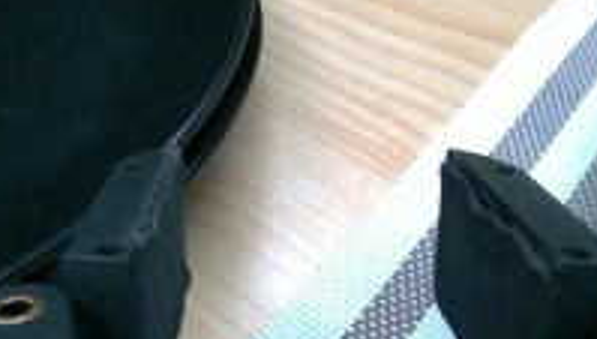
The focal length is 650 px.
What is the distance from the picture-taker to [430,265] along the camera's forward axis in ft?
0.504

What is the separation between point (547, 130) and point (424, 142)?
0.110ft

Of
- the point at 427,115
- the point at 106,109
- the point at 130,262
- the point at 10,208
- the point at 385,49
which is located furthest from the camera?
the point at 385,49

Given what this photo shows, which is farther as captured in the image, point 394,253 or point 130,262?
point 394,253

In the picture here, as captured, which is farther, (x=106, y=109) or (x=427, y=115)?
(x=427, y=115)

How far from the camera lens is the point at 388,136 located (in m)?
0.183

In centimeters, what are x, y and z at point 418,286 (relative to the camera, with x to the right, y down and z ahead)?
(2.7, 2.7, 15.0)

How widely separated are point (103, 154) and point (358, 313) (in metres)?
0.069

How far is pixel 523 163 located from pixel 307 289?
69mm

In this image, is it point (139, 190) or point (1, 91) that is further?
point (1, 91)

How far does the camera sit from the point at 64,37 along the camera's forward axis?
188 millimetres

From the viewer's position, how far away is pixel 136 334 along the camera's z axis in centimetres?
7.3

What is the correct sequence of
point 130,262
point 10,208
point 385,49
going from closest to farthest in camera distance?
point 130,262 < point 10,208 < point 385,49

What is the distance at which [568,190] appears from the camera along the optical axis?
0.551 feet

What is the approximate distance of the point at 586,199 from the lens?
16.6cm

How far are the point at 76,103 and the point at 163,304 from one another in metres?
0.102

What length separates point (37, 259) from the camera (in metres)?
0.095

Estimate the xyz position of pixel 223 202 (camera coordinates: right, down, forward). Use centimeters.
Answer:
(-2.0, 0.9, 16.9)

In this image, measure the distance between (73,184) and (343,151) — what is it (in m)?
0.075

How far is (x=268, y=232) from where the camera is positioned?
16.2cm

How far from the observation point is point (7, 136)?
0.530 feet

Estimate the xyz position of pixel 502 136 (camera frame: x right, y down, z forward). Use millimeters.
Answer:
(55, -9, 182)
